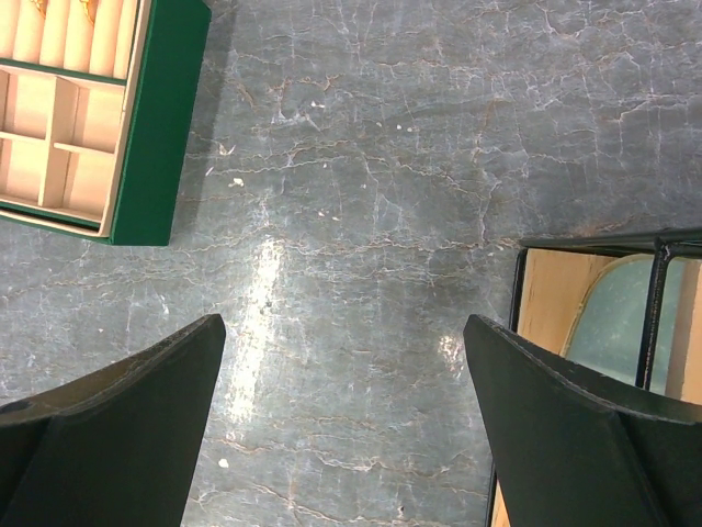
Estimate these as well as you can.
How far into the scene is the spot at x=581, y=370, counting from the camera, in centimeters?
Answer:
around 9.5 centimeters
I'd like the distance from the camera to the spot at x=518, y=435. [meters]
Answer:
around 0.104 meters
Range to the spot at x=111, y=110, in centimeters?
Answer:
around 27.5 centimeters
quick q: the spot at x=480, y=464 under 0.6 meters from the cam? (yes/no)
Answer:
yes
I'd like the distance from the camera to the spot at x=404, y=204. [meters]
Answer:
around 0.284 meters
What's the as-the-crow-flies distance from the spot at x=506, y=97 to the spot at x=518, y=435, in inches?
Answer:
around 9.1 inches
